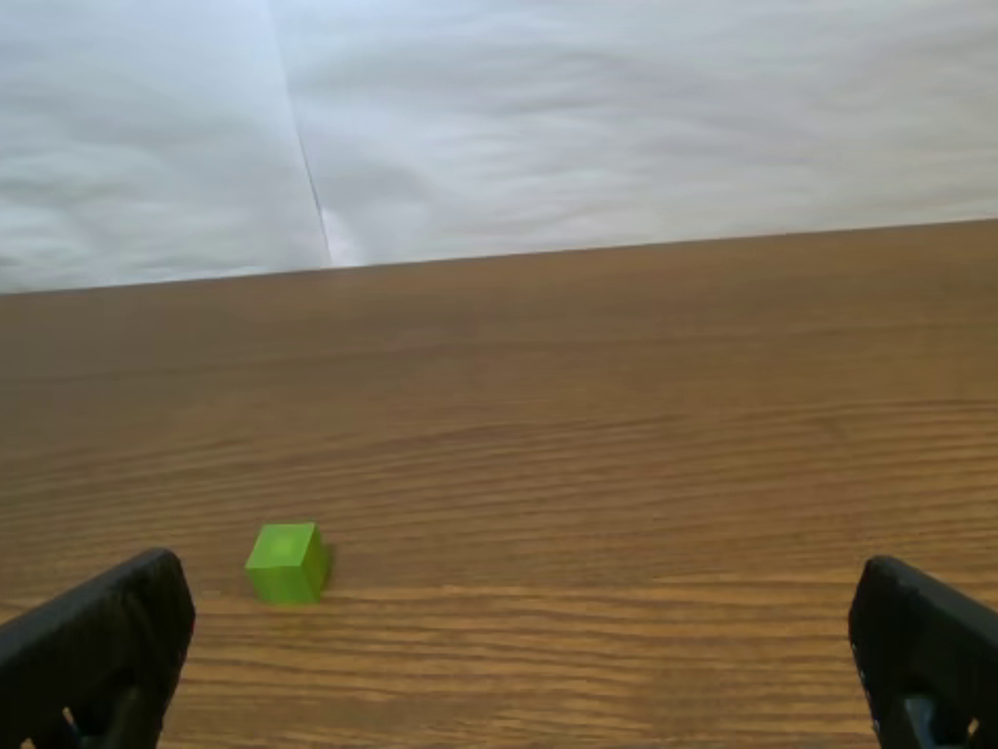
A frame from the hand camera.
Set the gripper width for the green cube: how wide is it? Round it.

4 cm

